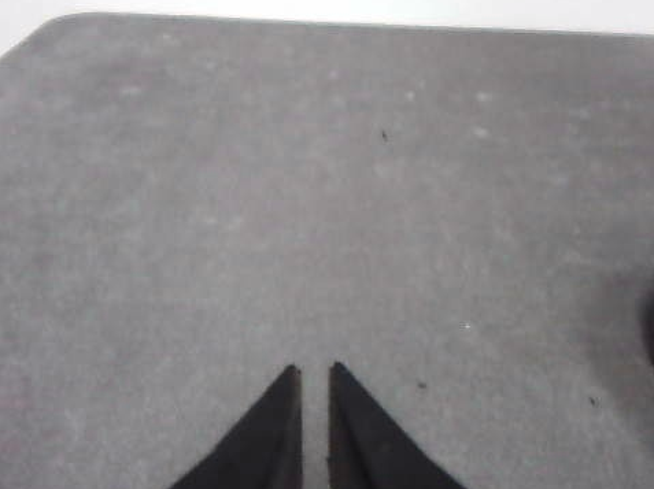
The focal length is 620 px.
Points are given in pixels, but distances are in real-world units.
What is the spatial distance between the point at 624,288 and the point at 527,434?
12.5 cm

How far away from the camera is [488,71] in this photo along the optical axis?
606 millimetres

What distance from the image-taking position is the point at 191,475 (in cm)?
8.3

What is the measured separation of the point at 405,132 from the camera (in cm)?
48.9

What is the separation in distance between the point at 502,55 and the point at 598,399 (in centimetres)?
45.8

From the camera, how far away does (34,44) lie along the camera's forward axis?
62.4cm

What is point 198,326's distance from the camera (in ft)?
0.993

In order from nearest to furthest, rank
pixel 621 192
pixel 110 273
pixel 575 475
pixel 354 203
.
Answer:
1. pixel 575 475
2. pixel 110 273
3. pixel 354 203
4. pixel 621 192

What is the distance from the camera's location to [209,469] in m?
0.084

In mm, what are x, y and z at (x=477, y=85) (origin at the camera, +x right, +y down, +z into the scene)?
(139, -147, 575)

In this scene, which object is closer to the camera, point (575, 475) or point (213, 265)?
point (575, 475)

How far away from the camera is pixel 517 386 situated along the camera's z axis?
279 mm

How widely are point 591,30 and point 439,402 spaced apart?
606mm

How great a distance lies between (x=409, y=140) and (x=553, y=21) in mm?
353

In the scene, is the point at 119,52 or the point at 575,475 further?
the point at 119,52

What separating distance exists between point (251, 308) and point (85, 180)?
17.4cm

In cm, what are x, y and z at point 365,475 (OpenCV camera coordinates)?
(0.5, 3.0, 8.2)

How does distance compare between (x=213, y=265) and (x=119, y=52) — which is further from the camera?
(x=119, y=52)

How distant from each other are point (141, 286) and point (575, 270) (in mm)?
237

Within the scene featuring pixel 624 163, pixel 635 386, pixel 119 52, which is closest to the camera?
pixel 635 386

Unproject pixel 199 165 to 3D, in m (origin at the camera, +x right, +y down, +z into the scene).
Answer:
(-0.090, -0.056, 0.435)

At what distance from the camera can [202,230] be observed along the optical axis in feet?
1.209

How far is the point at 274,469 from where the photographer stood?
87 mm
